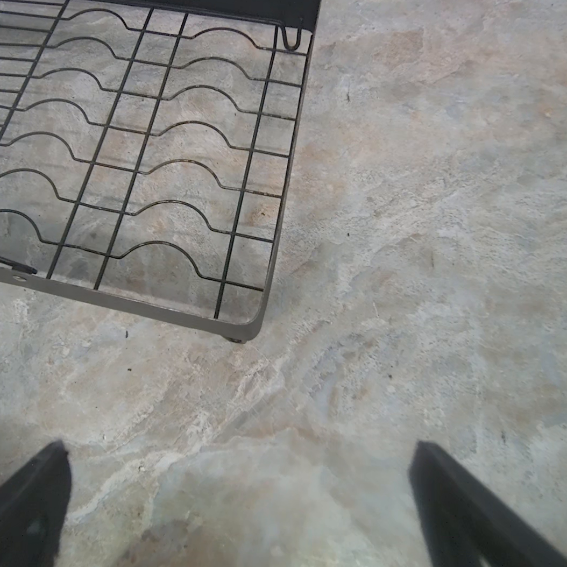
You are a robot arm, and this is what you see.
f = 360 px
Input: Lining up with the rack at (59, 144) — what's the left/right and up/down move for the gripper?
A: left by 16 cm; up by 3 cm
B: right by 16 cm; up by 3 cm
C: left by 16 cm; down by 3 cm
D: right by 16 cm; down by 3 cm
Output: A
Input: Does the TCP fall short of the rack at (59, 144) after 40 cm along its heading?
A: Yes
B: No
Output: B
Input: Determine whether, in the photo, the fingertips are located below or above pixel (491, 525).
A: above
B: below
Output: A
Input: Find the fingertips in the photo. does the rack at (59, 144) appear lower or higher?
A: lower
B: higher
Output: B
